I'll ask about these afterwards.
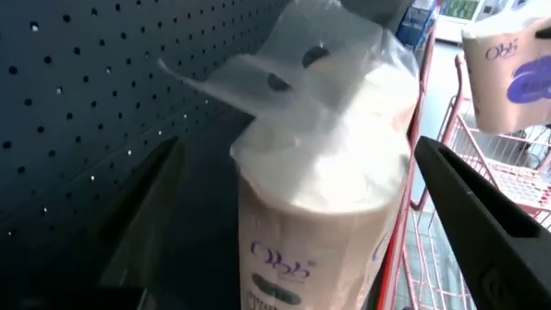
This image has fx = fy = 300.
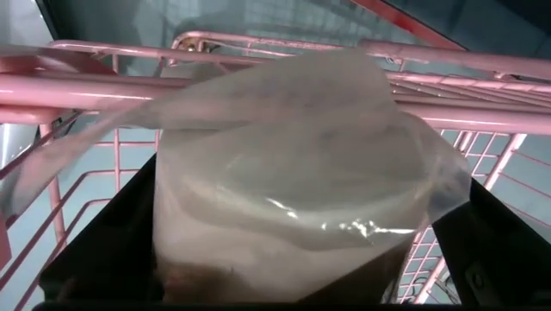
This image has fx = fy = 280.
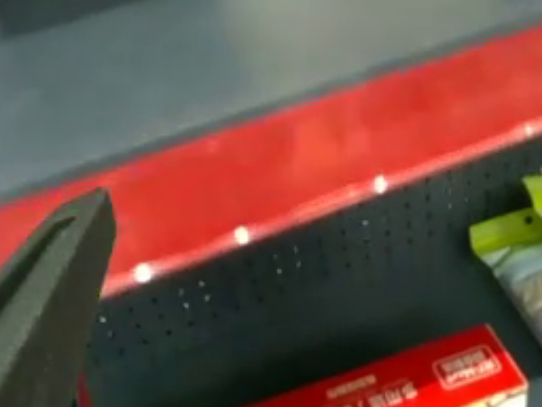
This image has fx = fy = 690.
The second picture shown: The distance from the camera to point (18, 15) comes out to 0.473 metres.
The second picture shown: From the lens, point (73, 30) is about 0.574 metres away.
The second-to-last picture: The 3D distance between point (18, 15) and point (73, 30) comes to 0.104 metres.
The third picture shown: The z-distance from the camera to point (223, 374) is 0.705 metres.
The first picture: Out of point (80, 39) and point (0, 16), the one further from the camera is point (80, 39).
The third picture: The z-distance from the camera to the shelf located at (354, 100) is 0.256 metres.
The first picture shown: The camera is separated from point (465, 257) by 0.086 metres.
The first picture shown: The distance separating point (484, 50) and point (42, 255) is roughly 0.648 metres.
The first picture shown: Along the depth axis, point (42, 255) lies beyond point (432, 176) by 0.183 metres.
